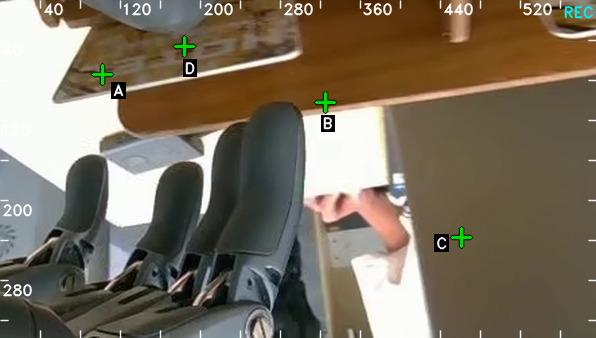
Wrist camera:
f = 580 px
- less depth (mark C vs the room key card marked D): the room key card marked D
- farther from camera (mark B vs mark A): mark B
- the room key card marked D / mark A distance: 1.8 cm
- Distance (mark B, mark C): 13.3 cm
